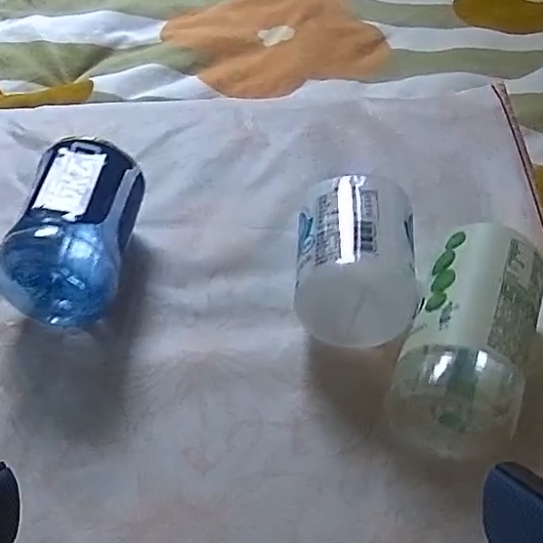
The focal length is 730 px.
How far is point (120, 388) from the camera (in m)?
0.360
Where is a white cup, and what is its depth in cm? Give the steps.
Pixel: (357, 293)
Opposite edges: (356, 175), (356, 347)
Size in the image = 347 - 175 = 172 px
Physical size ≈ 8.9 cm
Depth = focal length * physical size / size in the image = 730 * 8.9 / 172 = 37.8 cm
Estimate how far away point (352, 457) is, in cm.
34.0
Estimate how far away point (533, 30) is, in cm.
89.3
